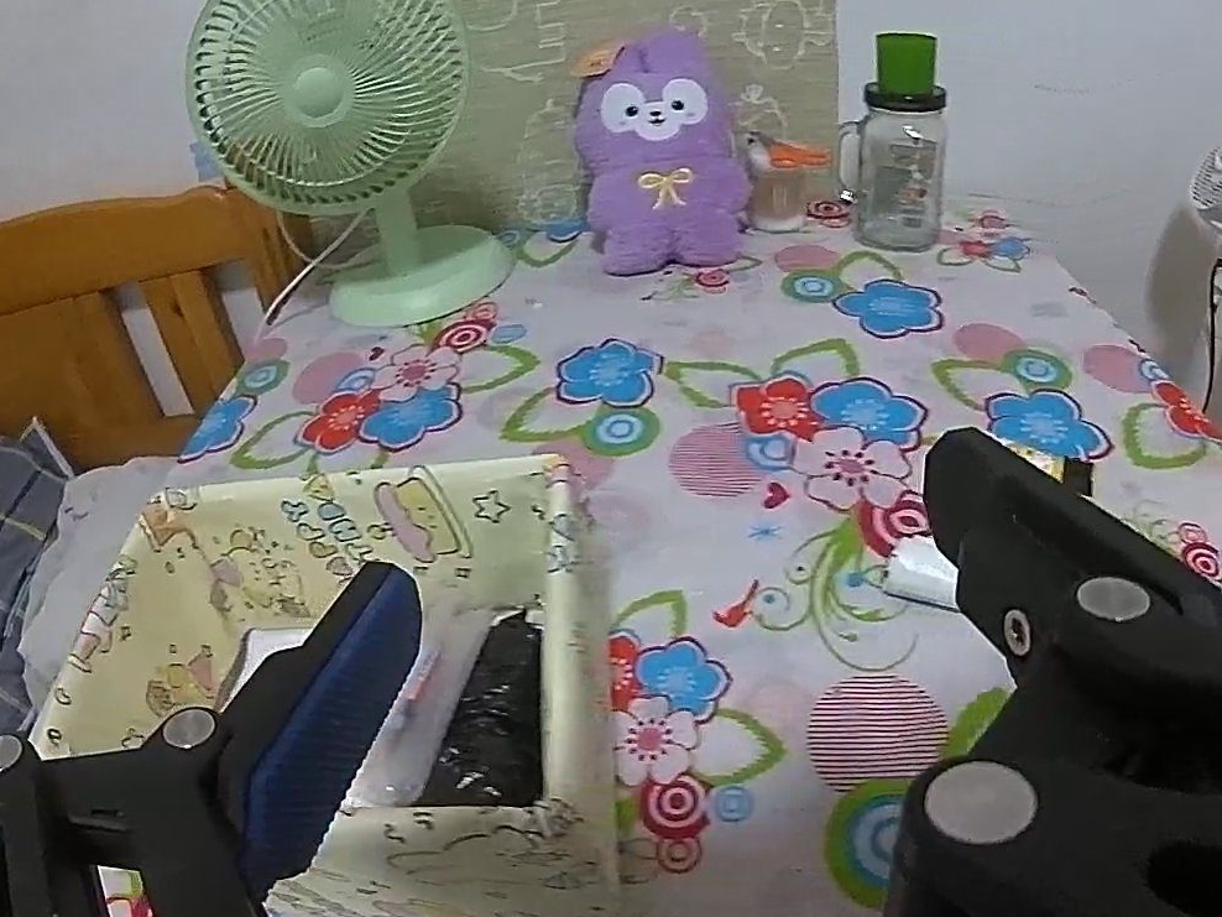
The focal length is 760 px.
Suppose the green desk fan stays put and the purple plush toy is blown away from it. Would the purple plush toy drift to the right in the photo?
Yes
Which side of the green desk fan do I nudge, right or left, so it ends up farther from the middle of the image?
Right
